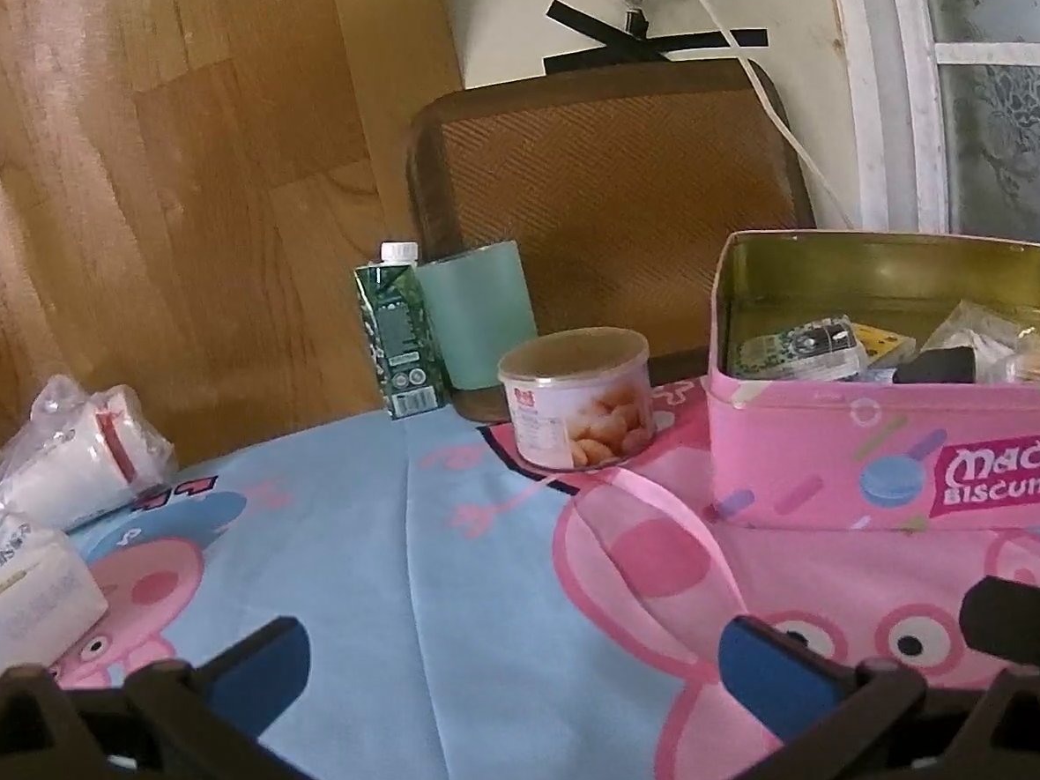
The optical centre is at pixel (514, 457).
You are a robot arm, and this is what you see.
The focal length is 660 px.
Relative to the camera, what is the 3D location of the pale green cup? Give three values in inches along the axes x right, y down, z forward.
(-1.3, -4.5, 19.0)

